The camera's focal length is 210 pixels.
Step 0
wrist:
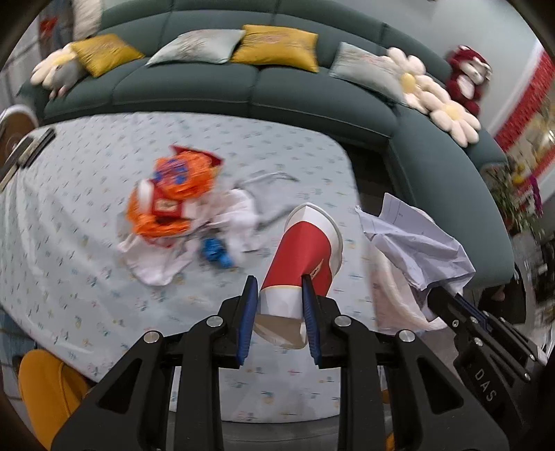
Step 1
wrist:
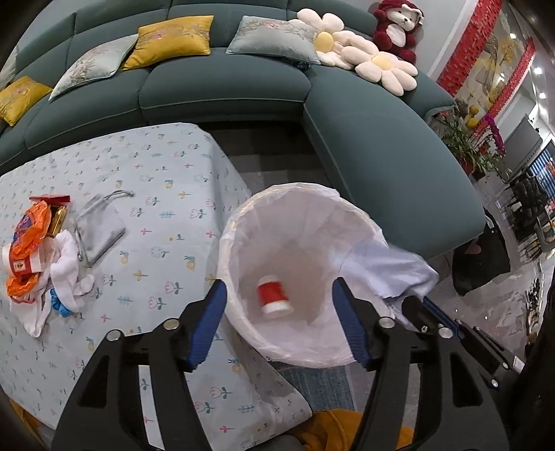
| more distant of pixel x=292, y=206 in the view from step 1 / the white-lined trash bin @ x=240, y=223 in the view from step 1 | pixel x=292, y=206 in the view from step 1 |
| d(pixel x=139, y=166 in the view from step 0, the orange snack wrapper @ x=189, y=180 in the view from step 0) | 18.2 cm |
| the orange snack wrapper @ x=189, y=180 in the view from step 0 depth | 26.7 cm |
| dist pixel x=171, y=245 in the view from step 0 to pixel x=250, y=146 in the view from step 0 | 26.3 cm |
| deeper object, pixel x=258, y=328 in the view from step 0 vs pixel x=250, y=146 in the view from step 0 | pixel x=250, y=146 in the view from step 0 |
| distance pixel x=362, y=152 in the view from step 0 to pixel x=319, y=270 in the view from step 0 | 127.4 cm |
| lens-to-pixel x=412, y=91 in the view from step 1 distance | 92.9 cm |
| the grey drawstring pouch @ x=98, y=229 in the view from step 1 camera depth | 23.1 cm |
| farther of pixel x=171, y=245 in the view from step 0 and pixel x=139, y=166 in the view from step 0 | pixel x=139, y=166 in the view from step 0 |
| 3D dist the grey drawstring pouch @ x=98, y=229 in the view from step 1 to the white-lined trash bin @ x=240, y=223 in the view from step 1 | 21.6 cm |
